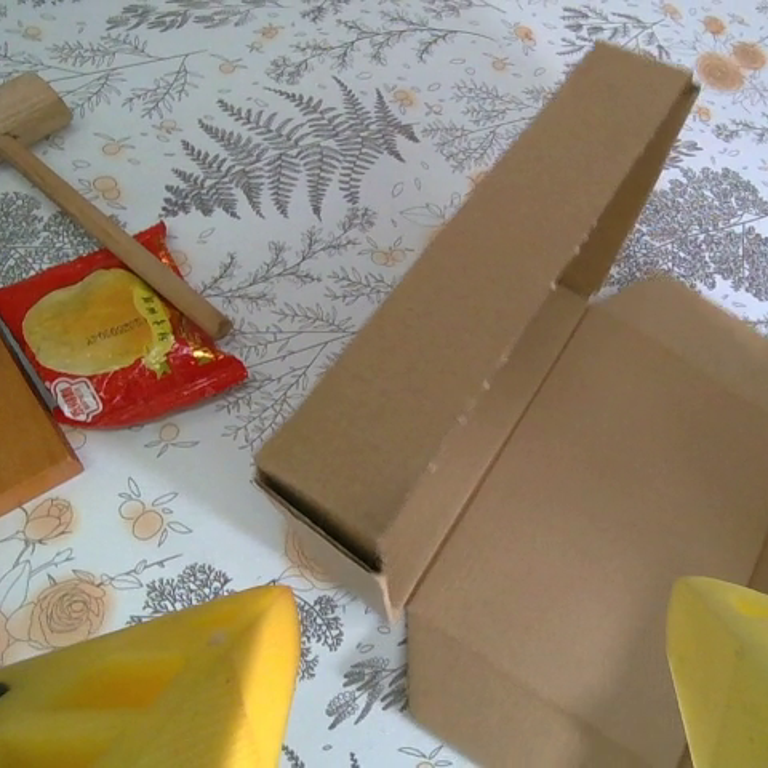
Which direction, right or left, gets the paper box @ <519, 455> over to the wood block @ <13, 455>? left
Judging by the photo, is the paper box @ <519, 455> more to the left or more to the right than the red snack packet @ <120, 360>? right
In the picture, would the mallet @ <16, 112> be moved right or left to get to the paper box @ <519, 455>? right
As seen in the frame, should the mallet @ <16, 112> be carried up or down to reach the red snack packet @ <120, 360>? down
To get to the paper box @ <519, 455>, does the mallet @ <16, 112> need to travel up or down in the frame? down
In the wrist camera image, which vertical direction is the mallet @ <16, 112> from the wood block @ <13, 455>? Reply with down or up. up
